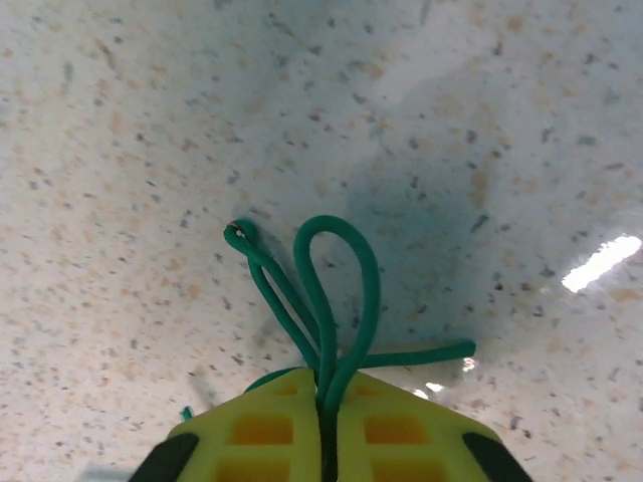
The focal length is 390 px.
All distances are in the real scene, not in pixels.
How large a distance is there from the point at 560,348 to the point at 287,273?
65mm

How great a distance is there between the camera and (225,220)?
9.8 cm

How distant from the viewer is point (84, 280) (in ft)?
0.377

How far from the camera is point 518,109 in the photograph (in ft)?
0.250

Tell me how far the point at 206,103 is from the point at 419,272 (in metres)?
0.063

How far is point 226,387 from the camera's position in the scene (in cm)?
11.3

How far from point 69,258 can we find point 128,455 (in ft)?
0.230

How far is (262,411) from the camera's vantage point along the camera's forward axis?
71mm

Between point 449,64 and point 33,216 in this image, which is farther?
point 33,216

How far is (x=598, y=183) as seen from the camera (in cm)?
7.6

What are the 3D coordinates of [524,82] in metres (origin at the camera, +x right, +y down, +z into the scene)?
(0.039, -0.031, 0.075)

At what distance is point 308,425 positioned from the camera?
2.59 inches

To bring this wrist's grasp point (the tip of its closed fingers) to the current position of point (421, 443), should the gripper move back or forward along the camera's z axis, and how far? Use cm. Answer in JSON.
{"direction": "back", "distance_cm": 3.0}

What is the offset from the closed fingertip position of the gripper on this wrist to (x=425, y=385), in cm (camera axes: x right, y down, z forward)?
(2.4, 0.0, 0.4)

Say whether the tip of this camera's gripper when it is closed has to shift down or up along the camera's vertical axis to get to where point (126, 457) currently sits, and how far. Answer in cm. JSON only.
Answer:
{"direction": "down", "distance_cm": 3.8}

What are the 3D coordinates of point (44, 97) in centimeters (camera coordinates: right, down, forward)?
(-7.2, -3.8, 10.1)

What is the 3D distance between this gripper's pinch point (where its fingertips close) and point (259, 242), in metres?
0.039

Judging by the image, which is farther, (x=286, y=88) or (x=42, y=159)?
(x=42, y=159)

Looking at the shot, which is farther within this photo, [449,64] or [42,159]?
[42,159]

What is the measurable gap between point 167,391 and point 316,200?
0.077 m

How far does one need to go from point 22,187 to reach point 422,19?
0.114 meters

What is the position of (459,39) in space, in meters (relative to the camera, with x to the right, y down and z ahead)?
(0.026, -0.040, 0.075)

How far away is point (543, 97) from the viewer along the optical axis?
7.5 cm

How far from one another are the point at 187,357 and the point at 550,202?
0.331 feet

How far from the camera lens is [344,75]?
8.2 centimetres
